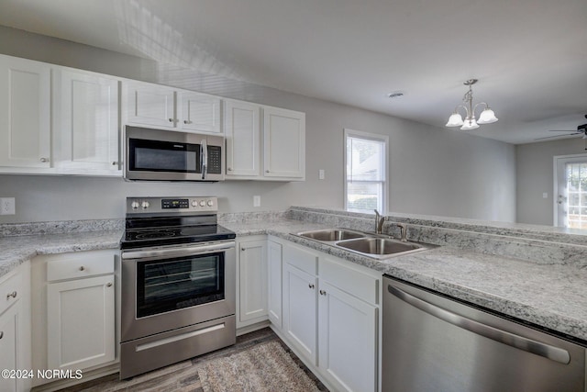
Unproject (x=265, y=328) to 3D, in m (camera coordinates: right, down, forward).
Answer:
(-0.26, 1.23, 2.43)

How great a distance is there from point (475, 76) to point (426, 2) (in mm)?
1526

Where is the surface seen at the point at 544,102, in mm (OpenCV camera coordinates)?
(3405, -1270, 3553)

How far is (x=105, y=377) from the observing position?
1803mm

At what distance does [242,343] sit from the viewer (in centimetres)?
218

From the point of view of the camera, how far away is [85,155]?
1889 millimetres

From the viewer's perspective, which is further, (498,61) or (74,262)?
(498,61)

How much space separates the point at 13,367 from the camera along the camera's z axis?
1362 millimetres

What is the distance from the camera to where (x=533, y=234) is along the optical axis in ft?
4.12

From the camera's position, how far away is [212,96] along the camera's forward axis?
2.36 m

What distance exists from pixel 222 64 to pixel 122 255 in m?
1.87

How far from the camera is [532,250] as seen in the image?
48.8 inches

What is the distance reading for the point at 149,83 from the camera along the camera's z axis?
226 cm

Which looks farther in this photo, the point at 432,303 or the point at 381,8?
the point at 381,8

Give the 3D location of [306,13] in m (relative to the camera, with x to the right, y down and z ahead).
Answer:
(0.09, -1.24, 1.78)

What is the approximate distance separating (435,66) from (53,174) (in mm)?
3345

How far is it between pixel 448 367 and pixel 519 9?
86.4 inches

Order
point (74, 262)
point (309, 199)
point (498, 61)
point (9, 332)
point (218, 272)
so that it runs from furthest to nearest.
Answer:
1. point (309, 199)
2. point (498, 61)
3. point (218, 272)
4. point (74, 262)
5. point (9, 332)

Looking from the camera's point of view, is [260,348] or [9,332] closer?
[9,332]

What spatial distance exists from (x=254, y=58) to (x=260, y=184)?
4.19 ft

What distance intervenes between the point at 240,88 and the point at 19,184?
205 centimetres

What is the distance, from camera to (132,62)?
234 centimetres

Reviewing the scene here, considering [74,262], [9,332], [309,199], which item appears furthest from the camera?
[309,199]
